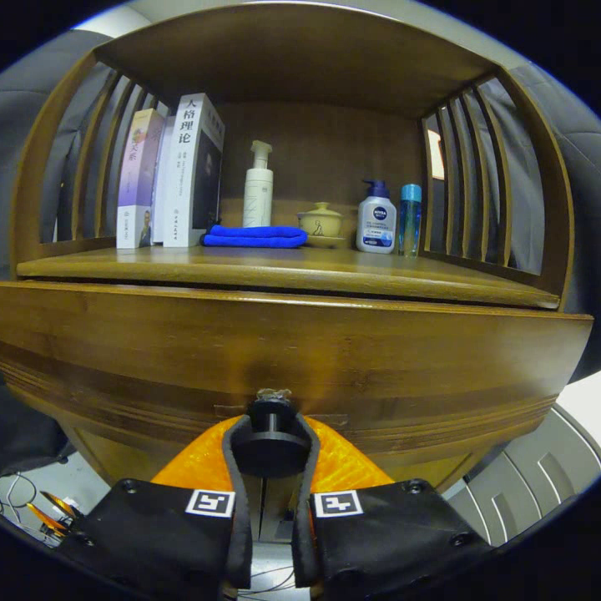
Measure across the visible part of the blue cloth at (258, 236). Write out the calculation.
Real size ≈ 13.5 cm
Edges: (205, 235), (306, 238)
Size in pixels = √((306 - 205)² + (238 - 235)²) = 101 px
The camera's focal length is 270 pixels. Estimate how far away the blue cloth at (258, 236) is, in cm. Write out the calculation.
Distance = focal length · real size / size in pixels = 270 · 13.5 / 101 = 36.1 cm
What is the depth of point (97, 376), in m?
0.182
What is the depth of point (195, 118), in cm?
26.8
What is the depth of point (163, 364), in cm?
17.3
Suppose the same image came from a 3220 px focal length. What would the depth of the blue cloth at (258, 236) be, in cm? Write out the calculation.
Distance = focal length · real size / size in pixels = 3220 · 13.5 / 101 = 430.4 cm
